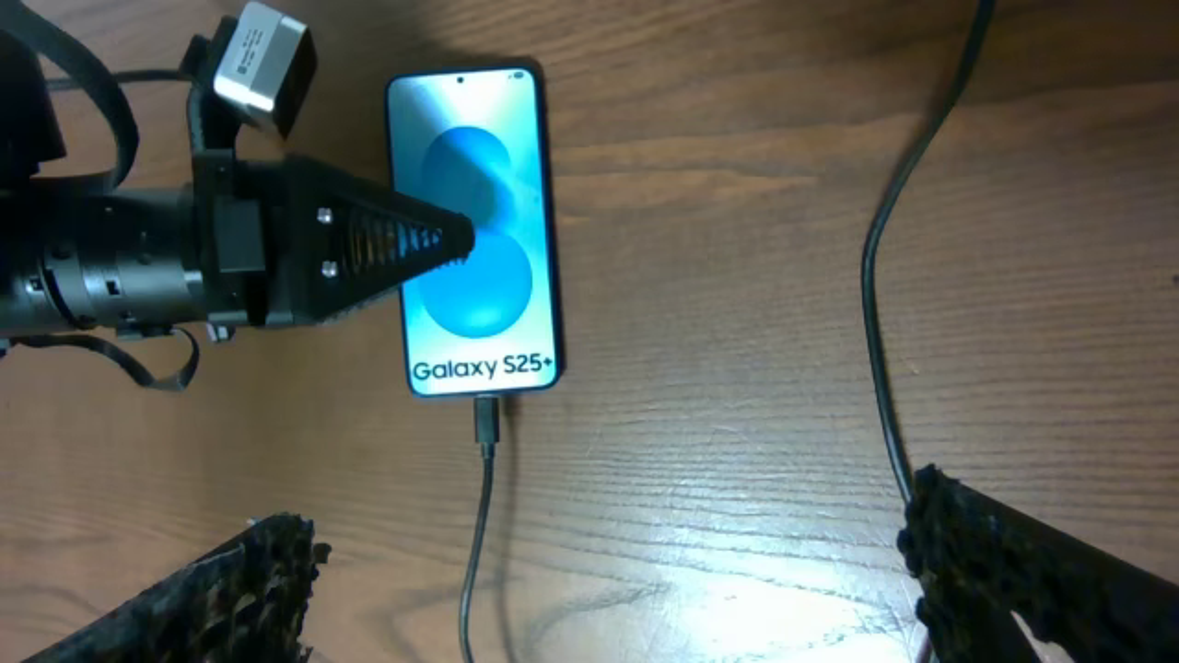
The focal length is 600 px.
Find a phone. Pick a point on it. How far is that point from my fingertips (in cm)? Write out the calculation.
Where the fingertips would meet: pixel (582, 548), depth ≈ 9.5 cm
Phone: pixel (468, 150), depth ≈ 29.6 cm
Ahead = object depth - fingertip depth = 29.6 - 9.5 = 20.1 cm
Right of the fingertips ≈ -5.7 cm
Down from the fingertips ≈ -12.4 cm
Distance = √(ahead² + right² + down²) = √(20.1² + (-5.7)² + (-12.4)²) = 24.3 cm
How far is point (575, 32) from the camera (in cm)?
28.5
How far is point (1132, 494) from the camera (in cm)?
21.1
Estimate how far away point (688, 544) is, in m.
0.28
